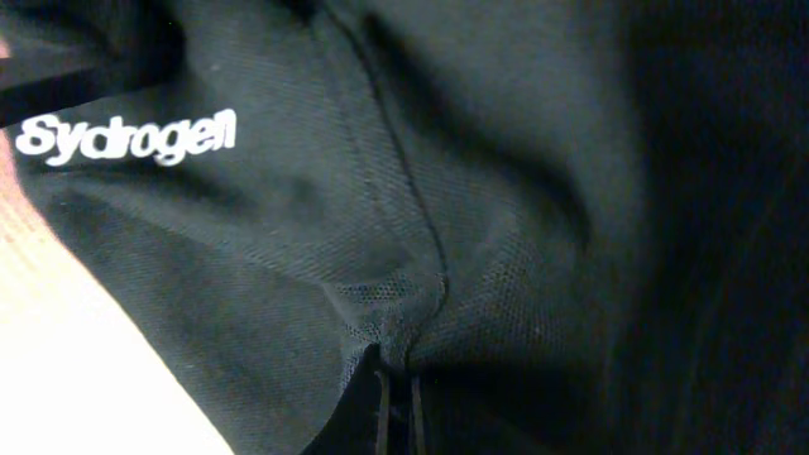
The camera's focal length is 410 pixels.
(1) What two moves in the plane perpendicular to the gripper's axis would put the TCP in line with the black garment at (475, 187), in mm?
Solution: 16mm to the right, 42mm up.
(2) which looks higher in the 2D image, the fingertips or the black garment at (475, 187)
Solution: The black garment at (475, 187).
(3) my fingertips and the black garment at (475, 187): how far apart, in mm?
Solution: Approximately 46mm.
